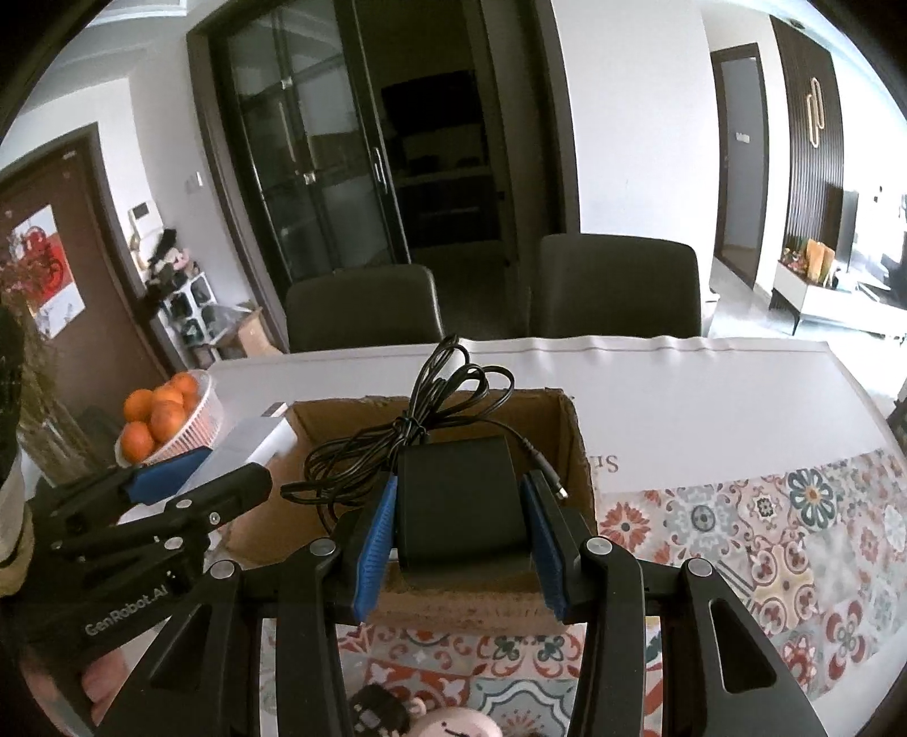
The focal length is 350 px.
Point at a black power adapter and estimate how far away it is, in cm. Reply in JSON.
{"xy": [461, 528], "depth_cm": 10.1}
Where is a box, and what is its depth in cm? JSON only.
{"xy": [278, 525], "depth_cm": 24.0}
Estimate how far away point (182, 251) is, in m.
1.38
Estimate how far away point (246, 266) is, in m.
1.45
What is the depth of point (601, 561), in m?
0.07
